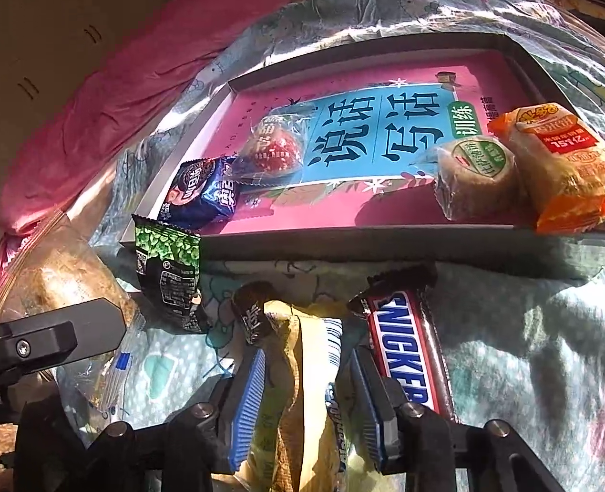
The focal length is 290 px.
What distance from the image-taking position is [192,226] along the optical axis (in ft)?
0.608

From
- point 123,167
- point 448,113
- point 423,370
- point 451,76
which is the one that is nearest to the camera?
point 423,370

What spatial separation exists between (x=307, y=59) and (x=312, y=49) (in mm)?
120

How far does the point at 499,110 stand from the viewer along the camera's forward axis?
0.151 m

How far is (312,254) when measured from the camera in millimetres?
133

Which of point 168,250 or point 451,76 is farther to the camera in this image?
point 451,76

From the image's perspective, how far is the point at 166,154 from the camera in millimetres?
282

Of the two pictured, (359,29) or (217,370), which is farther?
(359,29)

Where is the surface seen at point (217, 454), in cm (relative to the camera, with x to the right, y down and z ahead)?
(-2.2, 5.2, 5.9)

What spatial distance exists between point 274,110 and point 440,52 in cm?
16.8

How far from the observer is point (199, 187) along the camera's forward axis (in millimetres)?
187

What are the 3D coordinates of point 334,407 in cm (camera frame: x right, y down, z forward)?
(1.2, 5.8, 9.4)

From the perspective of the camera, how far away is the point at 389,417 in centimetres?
6.9

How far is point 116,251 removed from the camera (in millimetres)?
203

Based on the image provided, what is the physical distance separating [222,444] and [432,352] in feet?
0.259

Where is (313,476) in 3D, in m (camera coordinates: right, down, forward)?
(0.003, 0.077, 0.076)

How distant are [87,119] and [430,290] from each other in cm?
70.4

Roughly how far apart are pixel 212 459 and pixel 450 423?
68mm

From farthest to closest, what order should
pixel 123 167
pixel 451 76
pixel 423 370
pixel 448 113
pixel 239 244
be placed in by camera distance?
pixel 123 167 → pixel 451 76 → pixel 448 113 → pixel 239 244 → pixel 423 370

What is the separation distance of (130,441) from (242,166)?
0.160 metres

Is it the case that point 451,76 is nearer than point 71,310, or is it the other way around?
point 71,310

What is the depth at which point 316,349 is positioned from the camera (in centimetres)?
10.7

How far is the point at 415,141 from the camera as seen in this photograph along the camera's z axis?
0.164 metres
